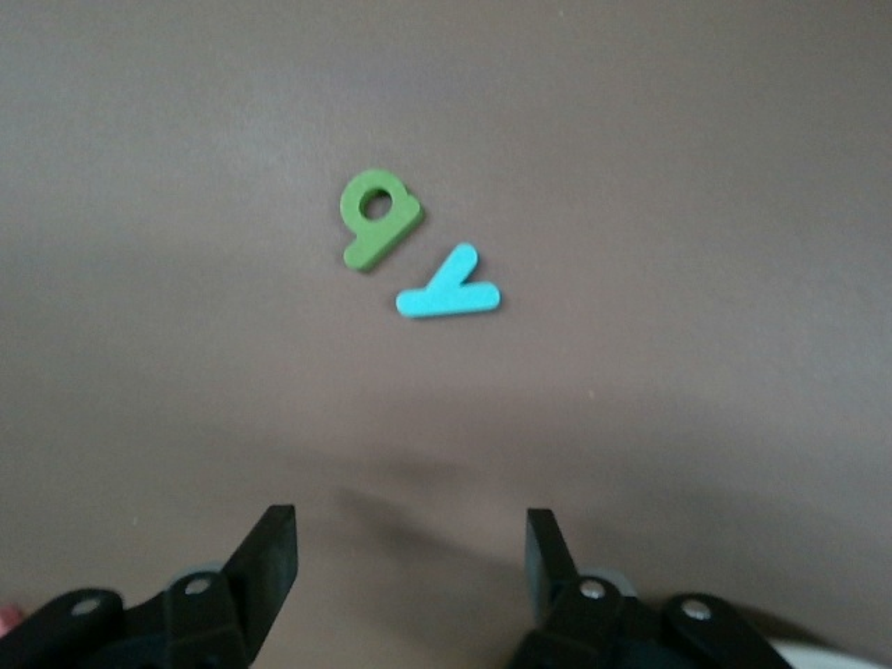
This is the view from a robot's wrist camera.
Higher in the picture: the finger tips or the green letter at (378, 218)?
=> the green letter at (378, 218)
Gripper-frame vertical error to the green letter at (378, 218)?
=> 9.8 cm up
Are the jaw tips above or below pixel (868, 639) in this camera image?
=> above
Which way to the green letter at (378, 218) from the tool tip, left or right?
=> left
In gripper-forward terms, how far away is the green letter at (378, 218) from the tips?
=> ~3.9 cm
